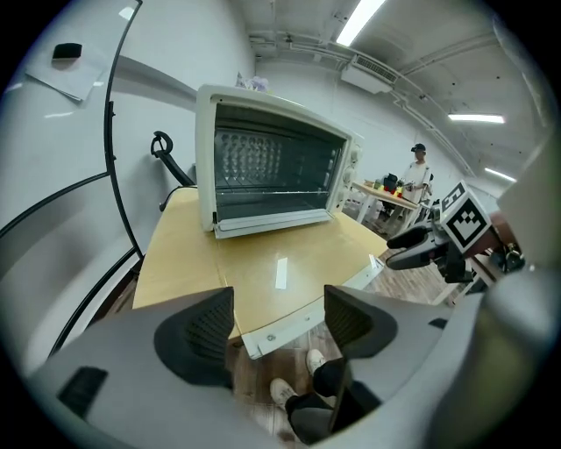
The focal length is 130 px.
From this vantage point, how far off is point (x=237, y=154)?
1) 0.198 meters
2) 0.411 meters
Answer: 2
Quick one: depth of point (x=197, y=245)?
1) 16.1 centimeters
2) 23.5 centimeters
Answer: 2
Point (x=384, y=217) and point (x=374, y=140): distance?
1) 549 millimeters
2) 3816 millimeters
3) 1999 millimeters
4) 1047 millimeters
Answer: 3
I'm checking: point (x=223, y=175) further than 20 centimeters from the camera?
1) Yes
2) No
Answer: 1
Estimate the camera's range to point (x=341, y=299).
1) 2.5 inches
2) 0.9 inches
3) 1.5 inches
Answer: 1
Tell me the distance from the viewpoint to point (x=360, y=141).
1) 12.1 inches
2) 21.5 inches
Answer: 1
